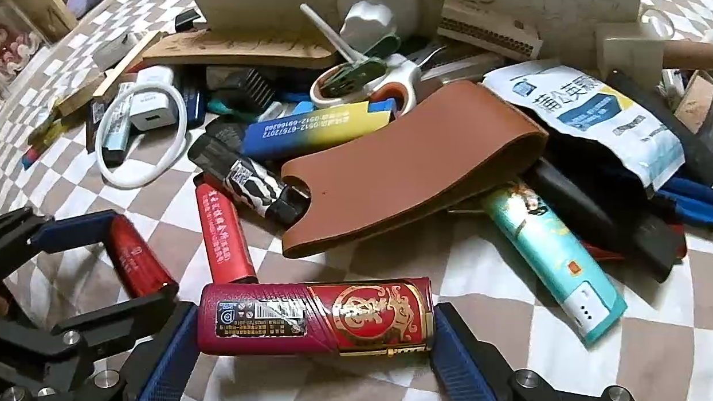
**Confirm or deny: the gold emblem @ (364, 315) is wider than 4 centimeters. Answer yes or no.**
No.

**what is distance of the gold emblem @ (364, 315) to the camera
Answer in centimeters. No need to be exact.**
The gold emblem @ (364, 315) sits about 10 centimeters away.

